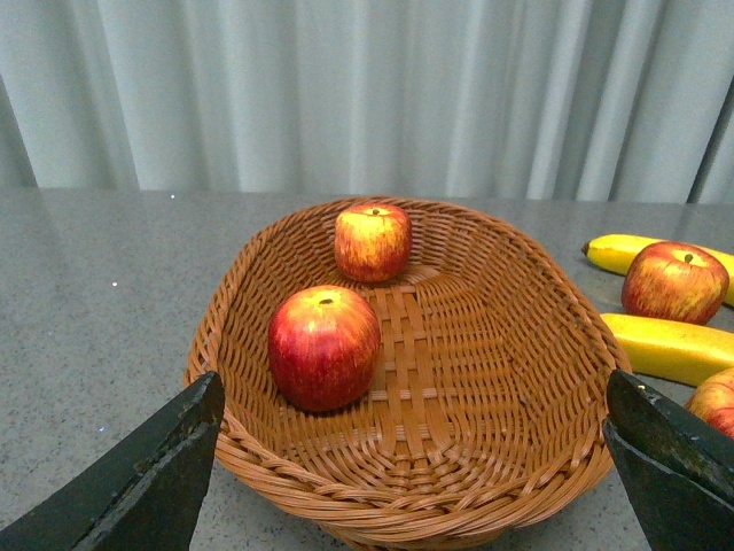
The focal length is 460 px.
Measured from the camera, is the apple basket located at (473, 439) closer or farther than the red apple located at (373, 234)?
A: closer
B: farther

A

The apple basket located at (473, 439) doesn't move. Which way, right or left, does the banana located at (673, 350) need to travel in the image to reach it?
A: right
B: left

B

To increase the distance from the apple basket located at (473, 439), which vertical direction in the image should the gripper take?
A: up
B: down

A

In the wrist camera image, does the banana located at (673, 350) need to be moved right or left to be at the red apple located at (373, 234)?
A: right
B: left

B

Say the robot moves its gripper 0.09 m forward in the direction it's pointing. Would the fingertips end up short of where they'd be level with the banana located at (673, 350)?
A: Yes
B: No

A

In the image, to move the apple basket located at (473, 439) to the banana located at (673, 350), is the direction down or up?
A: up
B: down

A

